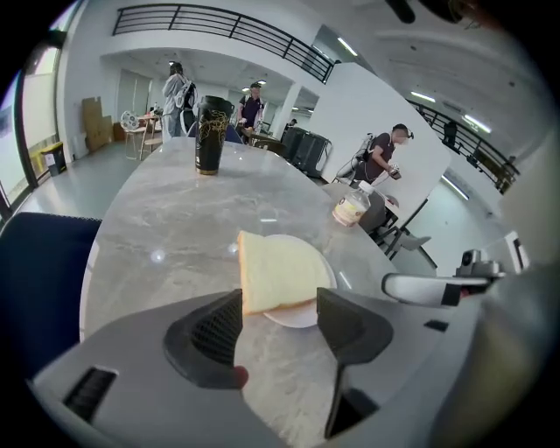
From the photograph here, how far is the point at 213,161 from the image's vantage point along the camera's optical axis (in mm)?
304

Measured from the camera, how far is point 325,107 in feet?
9.26

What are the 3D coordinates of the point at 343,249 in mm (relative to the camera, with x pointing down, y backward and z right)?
(60, -299, 152)

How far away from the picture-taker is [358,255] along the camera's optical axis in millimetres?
308

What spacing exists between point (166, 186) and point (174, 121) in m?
2.25

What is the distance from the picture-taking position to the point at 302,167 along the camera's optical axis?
120.06 inches

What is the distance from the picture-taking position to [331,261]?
0.834ft

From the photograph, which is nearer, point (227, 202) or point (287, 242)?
point (287, 242)

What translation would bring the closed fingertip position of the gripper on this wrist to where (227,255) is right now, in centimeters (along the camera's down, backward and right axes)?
(-0.9, -7.3, -8.6)

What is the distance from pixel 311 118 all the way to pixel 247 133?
254.6cm

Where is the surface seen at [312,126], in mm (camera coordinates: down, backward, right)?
(-2890, -3296, 950)

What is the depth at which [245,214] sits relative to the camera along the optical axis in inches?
10.34

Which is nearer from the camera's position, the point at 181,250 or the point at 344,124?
the point at 181,250

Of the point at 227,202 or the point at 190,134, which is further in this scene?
the point at 190,134

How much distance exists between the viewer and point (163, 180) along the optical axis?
242 millimetres

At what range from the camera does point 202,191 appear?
0.27 meters

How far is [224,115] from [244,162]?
0.26 meters

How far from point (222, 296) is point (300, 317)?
11.8 centimetres

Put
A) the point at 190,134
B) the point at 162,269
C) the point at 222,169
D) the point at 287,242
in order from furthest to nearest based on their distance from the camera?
the point at 190,134
the point at 222,169
the point at 287,242
the point at 162,269

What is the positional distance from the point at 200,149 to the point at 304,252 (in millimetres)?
336

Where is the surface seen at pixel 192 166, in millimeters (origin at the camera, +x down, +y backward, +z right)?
(-173, -332, -259)

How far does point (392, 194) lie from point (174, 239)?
2.92 metres

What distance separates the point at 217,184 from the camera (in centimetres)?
30.8

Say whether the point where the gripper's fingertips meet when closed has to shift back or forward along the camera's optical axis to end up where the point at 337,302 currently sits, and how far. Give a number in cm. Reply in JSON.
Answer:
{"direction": "back", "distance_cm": 4.3}

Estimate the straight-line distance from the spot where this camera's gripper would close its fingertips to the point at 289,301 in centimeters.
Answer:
5.1

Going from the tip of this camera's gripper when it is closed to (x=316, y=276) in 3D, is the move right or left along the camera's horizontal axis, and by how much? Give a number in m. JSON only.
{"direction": "right", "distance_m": 0.047}

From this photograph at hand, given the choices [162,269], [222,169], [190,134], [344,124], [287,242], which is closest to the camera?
[162,269]
